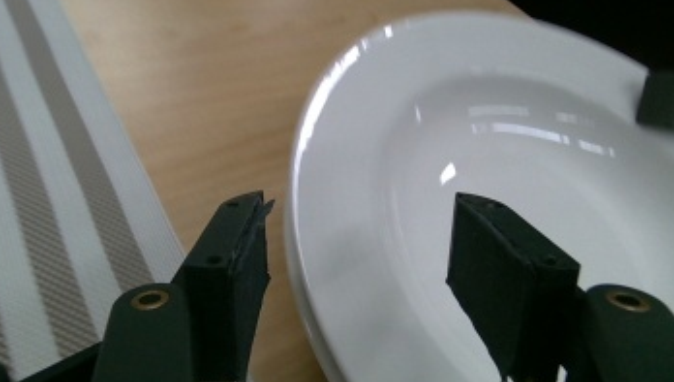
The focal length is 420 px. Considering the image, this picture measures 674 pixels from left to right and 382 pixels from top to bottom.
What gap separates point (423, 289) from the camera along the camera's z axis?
0.137 m

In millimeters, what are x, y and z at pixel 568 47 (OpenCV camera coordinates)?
(116, -72, 216)

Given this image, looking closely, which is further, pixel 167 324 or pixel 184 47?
pixel 184 47

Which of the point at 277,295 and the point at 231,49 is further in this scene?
the point at 231,49

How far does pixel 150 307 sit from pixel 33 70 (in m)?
0.189

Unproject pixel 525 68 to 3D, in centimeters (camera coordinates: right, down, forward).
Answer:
(9.2, -5.9, 20.8)

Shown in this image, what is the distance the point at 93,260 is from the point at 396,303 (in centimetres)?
10.8

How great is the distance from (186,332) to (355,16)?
32.1 cm

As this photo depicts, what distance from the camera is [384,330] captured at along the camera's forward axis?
0.123 m

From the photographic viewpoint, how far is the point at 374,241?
0.467 feet

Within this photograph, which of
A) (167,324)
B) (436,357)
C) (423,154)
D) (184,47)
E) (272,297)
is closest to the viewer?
(167,324)

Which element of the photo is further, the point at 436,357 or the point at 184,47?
the point at 184,47

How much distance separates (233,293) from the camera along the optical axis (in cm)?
7.3

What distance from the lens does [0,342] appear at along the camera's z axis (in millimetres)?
122

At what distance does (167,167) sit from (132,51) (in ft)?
0.284

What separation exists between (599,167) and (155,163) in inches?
8.31

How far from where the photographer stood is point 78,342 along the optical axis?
12.9 centimetres

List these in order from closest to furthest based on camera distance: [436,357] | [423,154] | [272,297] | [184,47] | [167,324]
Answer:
1. [167,324]
2. [436,357]
3. [272,297]
4. [423,154]
5. [184,47]

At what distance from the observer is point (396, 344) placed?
122mm

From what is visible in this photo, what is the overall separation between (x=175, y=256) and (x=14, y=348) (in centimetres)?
5.6

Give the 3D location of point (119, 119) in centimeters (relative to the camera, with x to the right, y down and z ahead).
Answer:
(-10.2, -3.3, 19.4)

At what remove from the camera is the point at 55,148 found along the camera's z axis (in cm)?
17.2

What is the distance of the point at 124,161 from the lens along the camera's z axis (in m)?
0.179
